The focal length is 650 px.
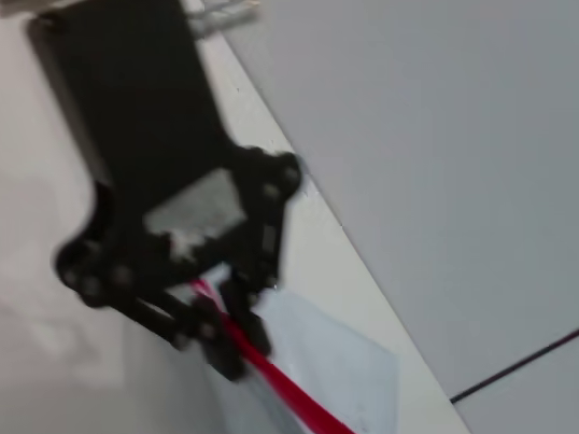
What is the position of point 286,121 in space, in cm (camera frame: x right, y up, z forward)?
(-0.2, 8.2, 55.3)

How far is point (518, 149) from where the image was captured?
16.74 inches

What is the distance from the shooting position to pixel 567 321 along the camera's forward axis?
1.382 feet

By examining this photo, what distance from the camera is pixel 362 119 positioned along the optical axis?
19.73 inches

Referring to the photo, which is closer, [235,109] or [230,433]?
[230,433]

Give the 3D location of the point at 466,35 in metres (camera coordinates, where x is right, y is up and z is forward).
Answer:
(0.118, 0.122, 0.439)

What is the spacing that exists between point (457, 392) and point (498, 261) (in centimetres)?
10.5

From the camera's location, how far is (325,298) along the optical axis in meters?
0.46

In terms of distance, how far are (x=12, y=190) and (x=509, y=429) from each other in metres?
0.36

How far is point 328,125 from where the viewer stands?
1.717 ft

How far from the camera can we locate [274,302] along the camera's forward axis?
432 millimetres

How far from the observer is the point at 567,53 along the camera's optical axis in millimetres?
399

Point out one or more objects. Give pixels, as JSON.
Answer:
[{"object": "red strip", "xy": [300, 407]}]

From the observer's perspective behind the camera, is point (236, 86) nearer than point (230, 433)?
No

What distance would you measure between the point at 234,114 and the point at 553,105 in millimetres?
236

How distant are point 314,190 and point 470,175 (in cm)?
13.0

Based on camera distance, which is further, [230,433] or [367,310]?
[367,310]

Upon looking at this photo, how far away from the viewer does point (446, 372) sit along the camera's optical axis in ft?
1.58
